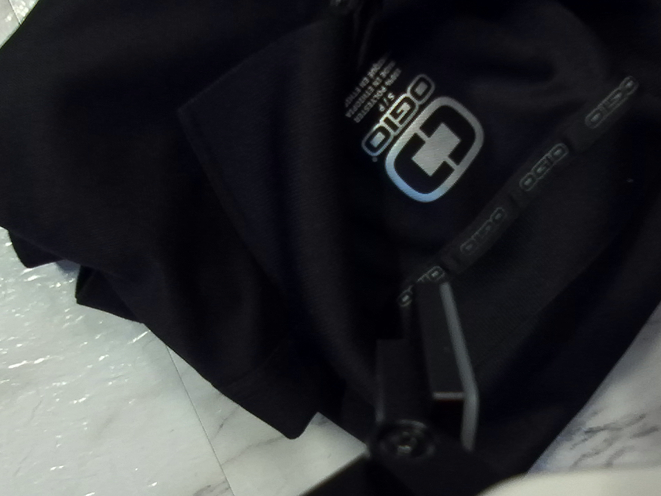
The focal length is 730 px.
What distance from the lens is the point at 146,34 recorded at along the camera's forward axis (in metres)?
0.251

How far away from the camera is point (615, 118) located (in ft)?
0.824

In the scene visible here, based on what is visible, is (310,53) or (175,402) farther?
(175,402)

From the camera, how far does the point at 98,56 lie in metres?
0.247

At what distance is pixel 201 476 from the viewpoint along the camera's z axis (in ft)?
1.023

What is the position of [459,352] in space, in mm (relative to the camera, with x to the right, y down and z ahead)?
(21, 17, 119)

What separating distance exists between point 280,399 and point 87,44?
14.2 centimetres

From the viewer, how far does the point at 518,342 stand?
0.266 metres

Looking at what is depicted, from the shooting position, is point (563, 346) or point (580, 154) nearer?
point (580, 154)

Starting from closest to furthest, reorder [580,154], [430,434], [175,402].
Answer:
[430,434], [580,154], [175,402]

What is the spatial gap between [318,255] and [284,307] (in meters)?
0.030

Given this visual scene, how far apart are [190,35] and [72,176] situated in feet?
0.205

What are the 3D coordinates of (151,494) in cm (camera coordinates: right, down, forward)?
(-7.8, 10.8, 31.2)

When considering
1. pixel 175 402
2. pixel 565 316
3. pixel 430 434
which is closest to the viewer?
pixel 430 434

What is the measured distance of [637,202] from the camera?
272mm

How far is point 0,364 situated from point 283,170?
5.94 inches

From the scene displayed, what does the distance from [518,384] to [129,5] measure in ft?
0.650

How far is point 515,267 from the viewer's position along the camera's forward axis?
0.266m

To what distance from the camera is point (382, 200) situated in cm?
27.1

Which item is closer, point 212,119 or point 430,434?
point 430,434

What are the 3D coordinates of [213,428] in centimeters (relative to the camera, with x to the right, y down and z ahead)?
(-5.0, 7.8, 31.1)

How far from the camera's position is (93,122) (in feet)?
0.820

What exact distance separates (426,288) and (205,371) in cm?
14.9
